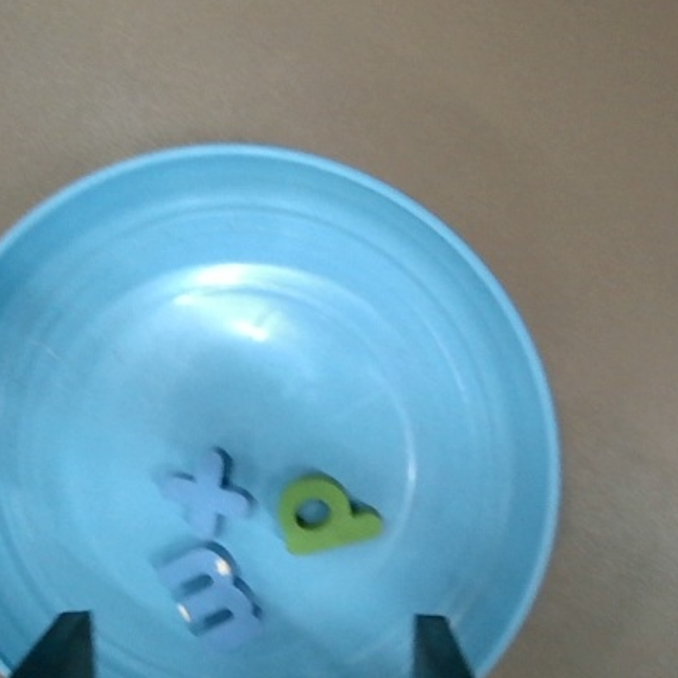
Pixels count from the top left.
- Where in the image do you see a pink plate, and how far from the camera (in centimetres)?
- Pink plate not visible
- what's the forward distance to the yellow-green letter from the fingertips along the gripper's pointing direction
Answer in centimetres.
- 5.9 cm
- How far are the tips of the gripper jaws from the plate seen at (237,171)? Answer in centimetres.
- 13.8 cm
